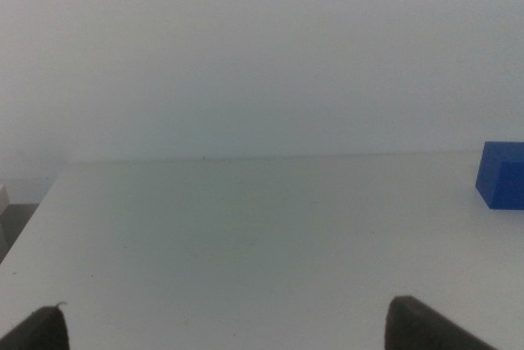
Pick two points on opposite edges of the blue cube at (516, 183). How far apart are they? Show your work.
Real size ≈ 6.5 cm
Edges: (515, 209), (518, 142)
Apparent size = √((518 - 515)² + (209 - 142)²) = 67 px
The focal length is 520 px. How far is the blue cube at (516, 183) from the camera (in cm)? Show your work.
Depth = focal length · real size / apparent size = 520 · 6.5 / 67 = 50.4 cm
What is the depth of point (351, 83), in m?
0.59
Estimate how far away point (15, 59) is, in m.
0.59
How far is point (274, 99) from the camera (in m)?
0.60
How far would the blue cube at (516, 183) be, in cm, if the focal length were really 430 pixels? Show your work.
Depth = focal length · real size / apparent size = 430 · 6.5 / 67 = 41.7 cm
